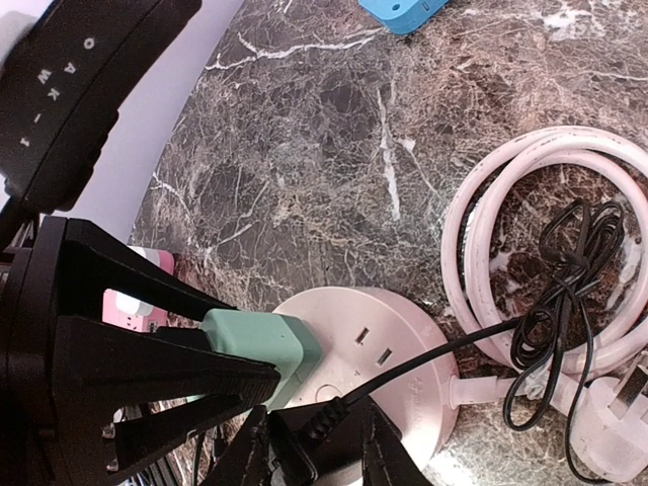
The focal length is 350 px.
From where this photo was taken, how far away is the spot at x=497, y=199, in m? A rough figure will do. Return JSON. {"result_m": 0.13}
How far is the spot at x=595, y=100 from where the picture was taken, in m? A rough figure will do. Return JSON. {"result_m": 0.11}
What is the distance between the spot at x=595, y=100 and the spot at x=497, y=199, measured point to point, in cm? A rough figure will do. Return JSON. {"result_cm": 7}
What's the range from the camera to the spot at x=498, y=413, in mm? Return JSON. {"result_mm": 119}
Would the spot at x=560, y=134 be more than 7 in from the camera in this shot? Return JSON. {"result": false}
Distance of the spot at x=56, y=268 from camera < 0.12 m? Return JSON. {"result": true}
